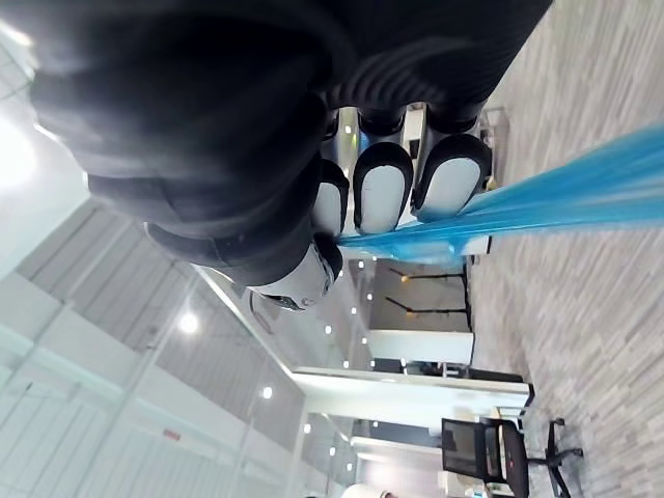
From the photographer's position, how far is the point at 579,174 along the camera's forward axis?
0.208ft

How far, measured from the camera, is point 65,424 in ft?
7.123

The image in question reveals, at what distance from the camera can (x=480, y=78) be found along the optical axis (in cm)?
6.2

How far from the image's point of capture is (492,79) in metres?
0.069

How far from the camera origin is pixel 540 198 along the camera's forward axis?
0.073 m

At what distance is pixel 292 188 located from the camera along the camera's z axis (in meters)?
0.063

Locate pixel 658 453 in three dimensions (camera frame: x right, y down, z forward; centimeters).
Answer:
(131.1, 76.3, 118.5)

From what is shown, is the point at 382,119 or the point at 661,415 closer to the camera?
the point at 382,119

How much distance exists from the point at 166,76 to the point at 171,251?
0.155 feet

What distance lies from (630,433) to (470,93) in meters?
2.061

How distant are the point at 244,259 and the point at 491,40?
6.3cm

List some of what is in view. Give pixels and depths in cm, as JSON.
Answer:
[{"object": "stretched strip", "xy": [581, 193], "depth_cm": 6.3}]

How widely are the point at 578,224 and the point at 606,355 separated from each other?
2119mm

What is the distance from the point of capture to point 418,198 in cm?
11.0

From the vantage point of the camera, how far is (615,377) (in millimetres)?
1505

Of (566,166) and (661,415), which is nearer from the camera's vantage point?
(566,166)

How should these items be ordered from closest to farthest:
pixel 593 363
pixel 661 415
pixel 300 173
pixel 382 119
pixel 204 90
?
pixel 204 90 → pixel 300 173 → pixel 382 119 → pixel 661 415 → pixel 593 363

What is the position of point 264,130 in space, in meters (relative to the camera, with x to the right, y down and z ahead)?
(-0.010, -0.020, 0.049)
